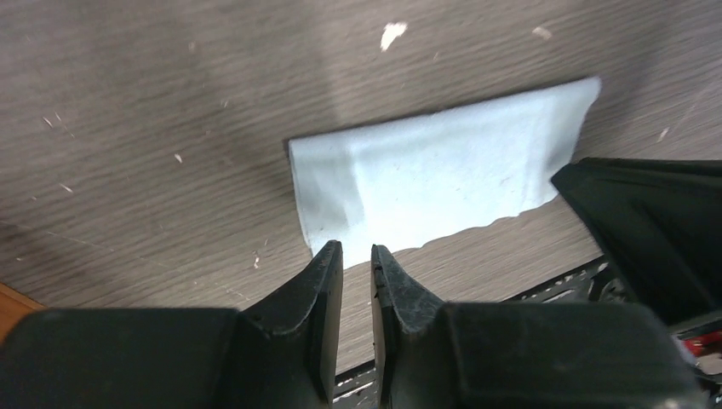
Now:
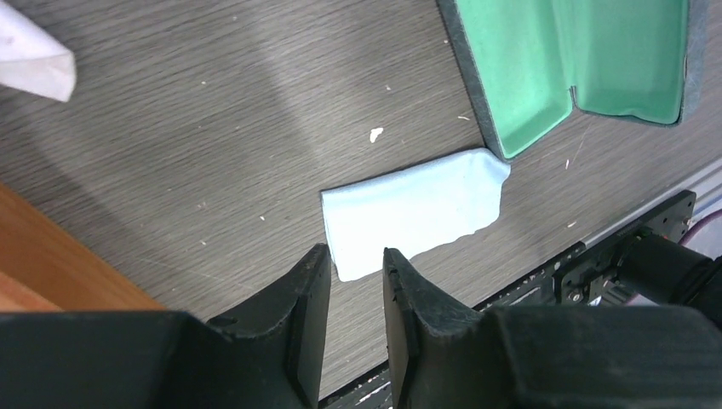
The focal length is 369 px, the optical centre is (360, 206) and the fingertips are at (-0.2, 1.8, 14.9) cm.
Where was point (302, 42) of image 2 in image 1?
out of view
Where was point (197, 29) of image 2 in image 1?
out of view
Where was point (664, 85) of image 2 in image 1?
out of view
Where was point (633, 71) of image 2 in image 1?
out of view
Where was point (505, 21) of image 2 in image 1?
out of view
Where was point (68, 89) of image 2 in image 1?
out of view
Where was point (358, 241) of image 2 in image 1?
[346, 220]
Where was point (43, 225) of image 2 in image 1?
out of view
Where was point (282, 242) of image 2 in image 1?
[217, 200]
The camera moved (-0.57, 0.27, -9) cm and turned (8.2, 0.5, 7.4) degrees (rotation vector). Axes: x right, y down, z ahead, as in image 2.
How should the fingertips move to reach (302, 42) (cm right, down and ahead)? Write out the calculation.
In image 1: out of view, so can't triangulate
Estimated depth ≈ 18.4 cm
Right of the camera = (x − centre x) × depth / focal length = (302 − 360) × 18.4 / 369 = -2.9 cm
Down from the camera = (y − centre y) × depth / focal length = (42 − 206) × 18.4 / 369 = -8.2 cm
Offset = (right, down, depth) − fingertips = (-2.9, -8.2, 18.4) − (-0.2, 1.8, 14.9) = (-2.7, -10.0, 3.5) cm
Between the fingers? no
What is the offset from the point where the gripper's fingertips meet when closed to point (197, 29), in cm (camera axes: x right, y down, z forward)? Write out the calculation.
In image 1: out of view, so can't triangulate
Estimated depth ≈ 16.4 cm
Right of the camera = (x − centre x) × depth / focal length = (197 − 360) × 16.4 / 369 = -7.2 cm
Down from the camera = (y − centre y) × depth / focal length = (29 − 206) × 16.4 / 369 = -7.9 cm
Offset = (right, down, depth) − fingertips = (-7.2, -7.9, 16.4) − (-0.2, 1.8, 14.9) = (-7.0, -9.7, 1.5) cm
Between the fingers? no
